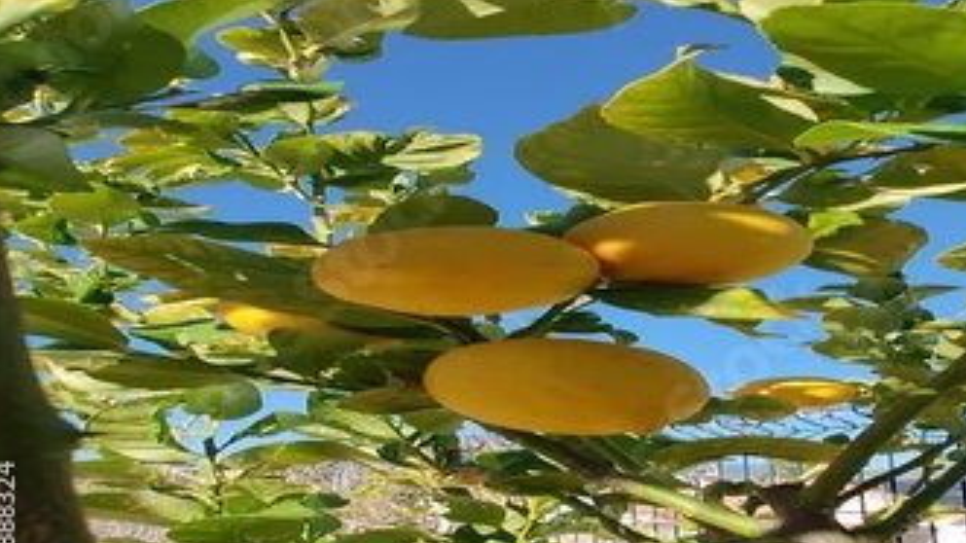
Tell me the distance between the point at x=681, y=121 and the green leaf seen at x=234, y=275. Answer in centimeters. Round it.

15 centimeters.

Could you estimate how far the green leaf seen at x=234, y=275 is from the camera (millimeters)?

622 millimeters.

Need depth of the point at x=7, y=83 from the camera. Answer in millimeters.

602 millimeters.

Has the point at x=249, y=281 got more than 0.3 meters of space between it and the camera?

Yes.

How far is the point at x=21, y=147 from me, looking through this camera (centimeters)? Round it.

56 centimeters.

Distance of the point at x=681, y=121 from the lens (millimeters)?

592 millimeters.

